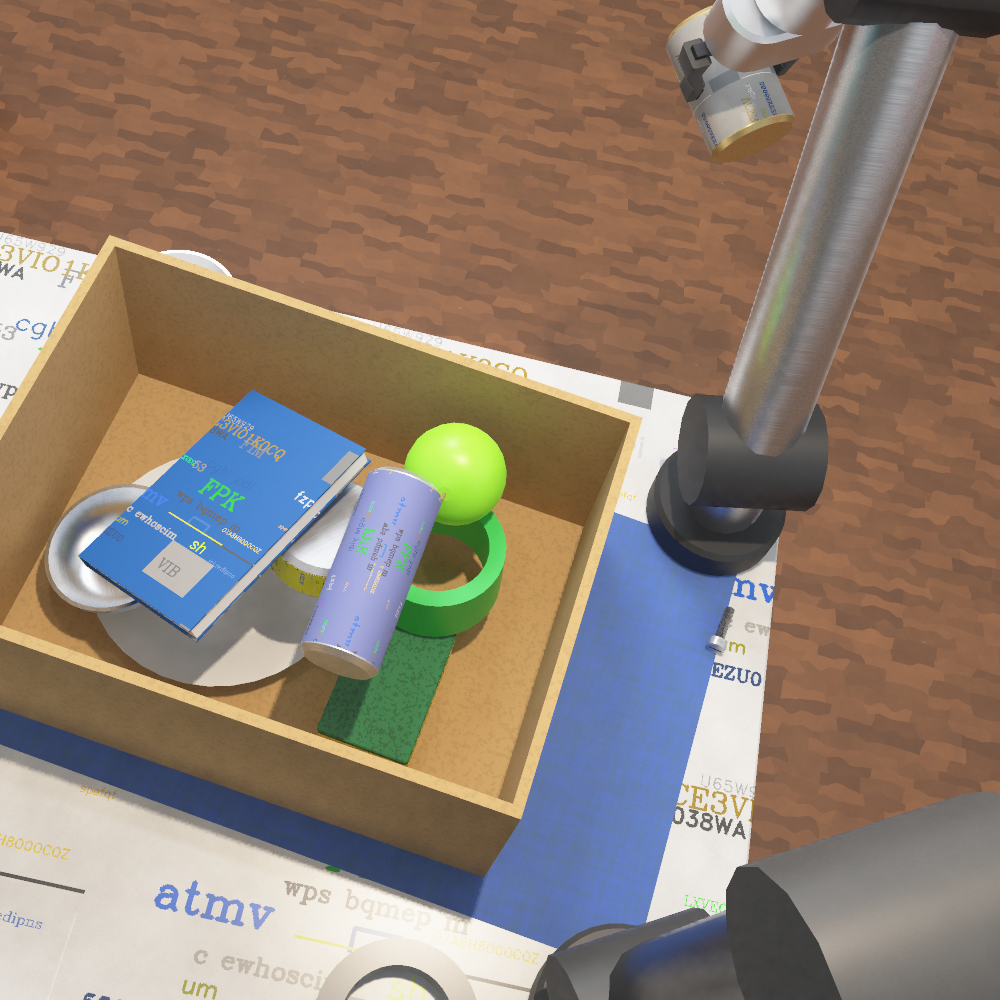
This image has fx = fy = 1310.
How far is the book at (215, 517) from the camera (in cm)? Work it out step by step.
Real span ~ 17.3 cm
Opposite edges: (136, 600), (309, 420)
Span in pixels = sqrt((309 - 136)**2 + (600 - 420)**2) = 250 px
Depth = focal length * real span / span in pixels = 1310 * 17.3 / 250 = 90.7 cm
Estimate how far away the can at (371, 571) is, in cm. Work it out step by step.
Real span ~ 13.8 cm
Opposite edges: (334, 672), (409, 471)
Span in pixels = sqrt((409 - 334)**2 + (672 - 471)**2) = 215 px
Depth = focal length * real span / span in pixels = 1310 * 13.8 / 215 = 84.1 cm
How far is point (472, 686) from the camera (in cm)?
99.4
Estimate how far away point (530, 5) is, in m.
2.440
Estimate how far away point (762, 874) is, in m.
0.467
